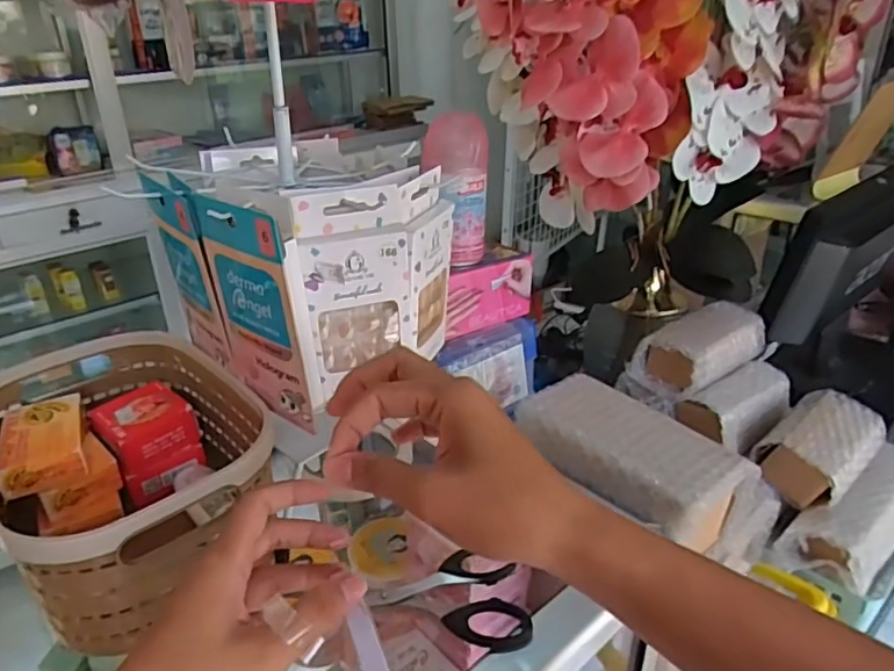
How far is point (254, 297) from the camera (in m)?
0.38
